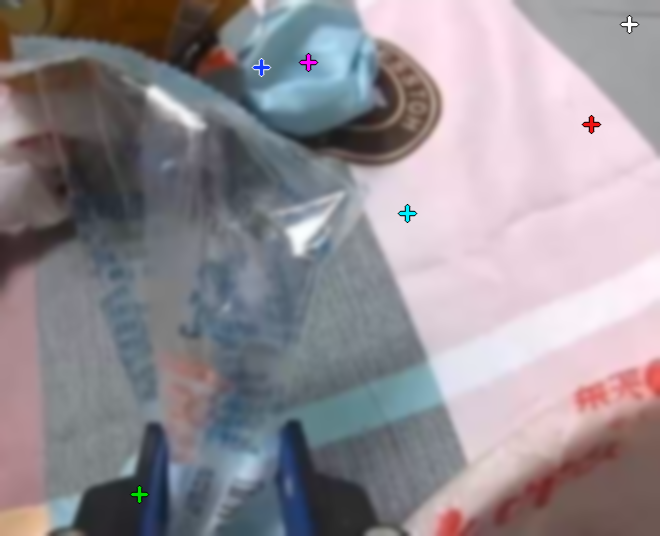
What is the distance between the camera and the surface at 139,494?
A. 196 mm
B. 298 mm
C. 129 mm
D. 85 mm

D

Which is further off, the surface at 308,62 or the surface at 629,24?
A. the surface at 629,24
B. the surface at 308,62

A

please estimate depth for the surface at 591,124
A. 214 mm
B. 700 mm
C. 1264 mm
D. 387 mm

A

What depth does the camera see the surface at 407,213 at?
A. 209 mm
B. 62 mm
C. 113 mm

A

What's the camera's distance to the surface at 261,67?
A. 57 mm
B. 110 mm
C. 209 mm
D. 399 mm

C

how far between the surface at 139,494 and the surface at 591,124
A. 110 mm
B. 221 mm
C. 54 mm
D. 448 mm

B

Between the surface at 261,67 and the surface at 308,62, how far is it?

19 mm.

